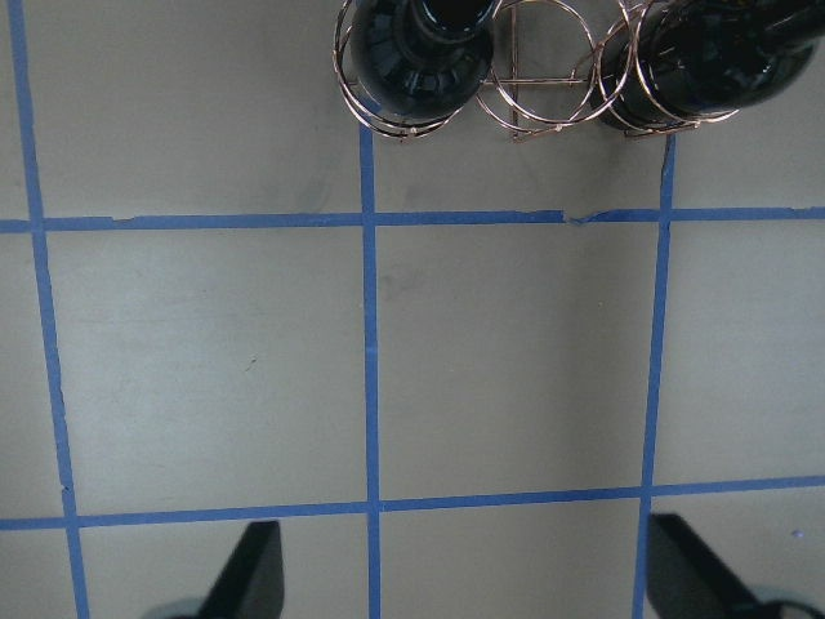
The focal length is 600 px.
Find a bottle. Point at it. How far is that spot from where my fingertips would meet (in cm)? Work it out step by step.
Where the fingertips would meet: at (460, 529), depth: about 16.0 cm
Bottle: at (422, 52), depth: about 25.7 cm
Ahead = object depth - fingertip depth = 25.7 - 16.0 = 9.7 cm
Right of the fingertips: about -1.0 cm
Down from the fingertips: about -16.9 cm
Distance = sqrt(ahead^2 + right^2 + down^2) = sqrt(9.7^2 + (-1.0)^2 + (-16.9)^2) = 19.5 cm
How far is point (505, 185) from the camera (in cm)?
46.3
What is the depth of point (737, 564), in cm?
54.3
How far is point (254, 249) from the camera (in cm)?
45.6
